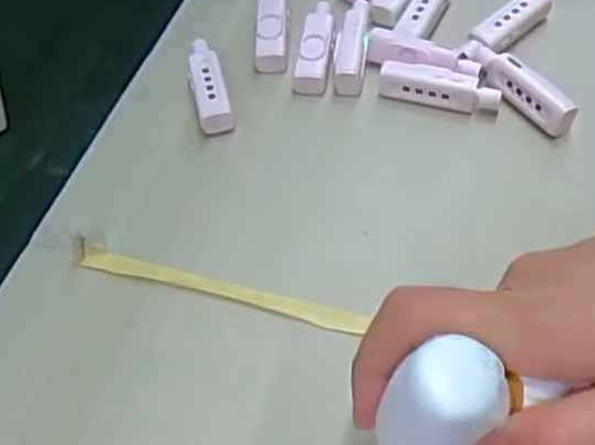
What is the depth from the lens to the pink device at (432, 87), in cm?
35.3
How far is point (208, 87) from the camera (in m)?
0.359
